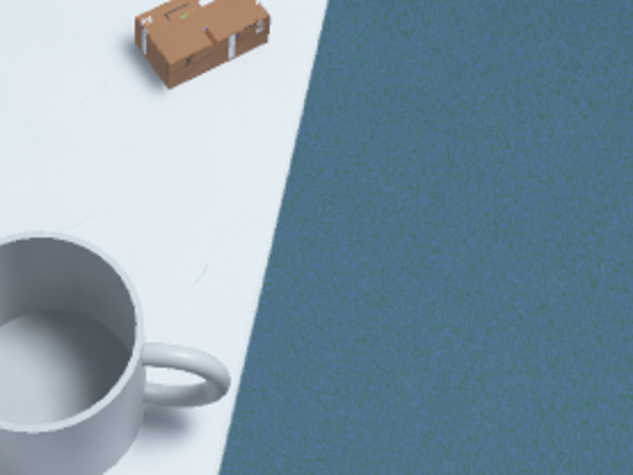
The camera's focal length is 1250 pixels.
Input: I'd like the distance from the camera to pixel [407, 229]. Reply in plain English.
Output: From where the picture was taken, pixel [407, 229] is about 5.6 ft away.
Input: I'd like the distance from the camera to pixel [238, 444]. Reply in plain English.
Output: From where the picture was taken, pixel [238, 444] is about 5.1 ft away.
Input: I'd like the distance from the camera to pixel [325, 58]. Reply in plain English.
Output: From where the picture was taken, pixel [325, 58] is about 6.0 ft away.
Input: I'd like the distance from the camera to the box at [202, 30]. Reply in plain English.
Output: From where the picture was taken, the box at [202, 30] is about 2.1 ft away.
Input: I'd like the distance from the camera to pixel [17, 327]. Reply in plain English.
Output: From where the picture was taken, pixel [17, 327] is about 1.9 ft away.
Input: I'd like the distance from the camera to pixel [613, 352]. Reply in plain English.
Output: From where the picture was taken, pixel [613, 352] is about 5.5 ft away.
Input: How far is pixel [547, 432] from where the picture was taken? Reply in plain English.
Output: The depth of pixel [547, 432] is 5.3 ft.
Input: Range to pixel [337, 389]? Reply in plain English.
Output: In camera coordinates, pixel [337, 389] has a depth of 5.2 ft.
